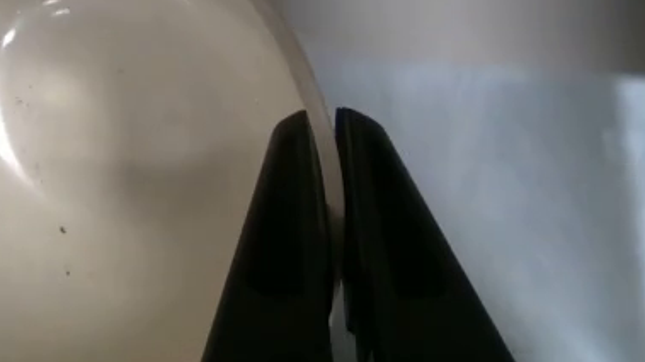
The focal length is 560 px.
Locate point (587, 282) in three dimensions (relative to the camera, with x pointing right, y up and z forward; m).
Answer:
(0.282, -0.108, 0.617)

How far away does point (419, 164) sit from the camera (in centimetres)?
64.1

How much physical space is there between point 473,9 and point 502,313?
34.0 centimetres

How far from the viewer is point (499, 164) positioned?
627mm

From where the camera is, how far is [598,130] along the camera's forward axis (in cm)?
59.4

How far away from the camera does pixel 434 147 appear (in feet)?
2.059

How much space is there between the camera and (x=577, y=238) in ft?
2.020

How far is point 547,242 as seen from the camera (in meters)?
0.623

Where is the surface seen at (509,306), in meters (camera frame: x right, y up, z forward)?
(0.206, -0.138, 0.637)

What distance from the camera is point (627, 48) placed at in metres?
0.478

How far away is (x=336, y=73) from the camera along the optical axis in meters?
0.503

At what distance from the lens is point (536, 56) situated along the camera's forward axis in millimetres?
490

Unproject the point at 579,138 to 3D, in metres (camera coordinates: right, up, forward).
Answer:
(0.273, 0.046, 0.604)
